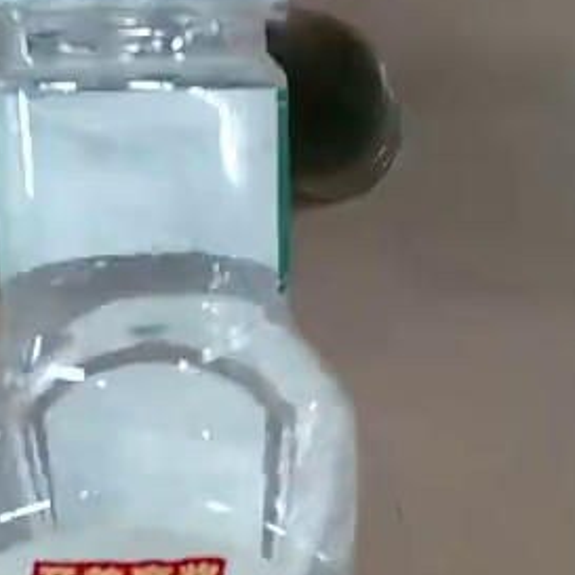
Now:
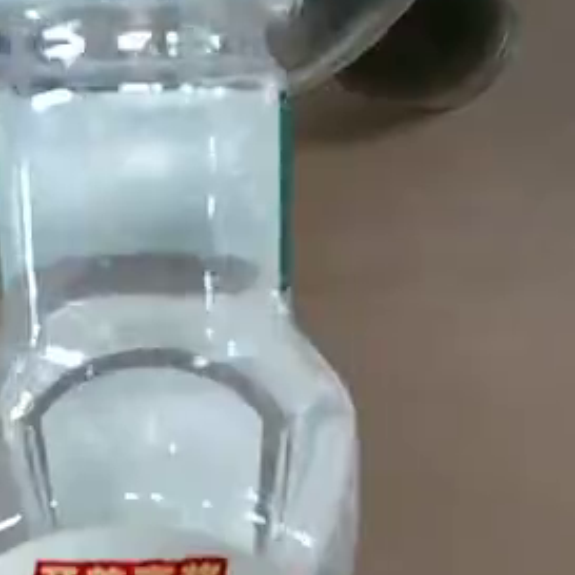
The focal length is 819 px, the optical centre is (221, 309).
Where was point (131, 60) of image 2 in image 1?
moved
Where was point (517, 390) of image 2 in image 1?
hidden
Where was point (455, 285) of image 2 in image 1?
hidden
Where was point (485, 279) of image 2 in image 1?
[336, 355]
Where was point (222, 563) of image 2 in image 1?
moved
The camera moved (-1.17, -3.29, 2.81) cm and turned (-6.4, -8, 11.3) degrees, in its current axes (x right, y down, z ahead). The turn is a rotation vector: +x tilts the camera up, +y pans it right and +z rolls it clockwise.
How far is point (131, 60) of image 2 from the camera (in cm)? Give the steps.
In image 1: it moved, so can't triangulate
Estimated depth: about 10.3 cm
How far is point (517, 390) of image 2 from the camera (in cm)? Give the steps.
In image 1: hidden, so can't triangulate
Estimated depth: about 50.3 cm
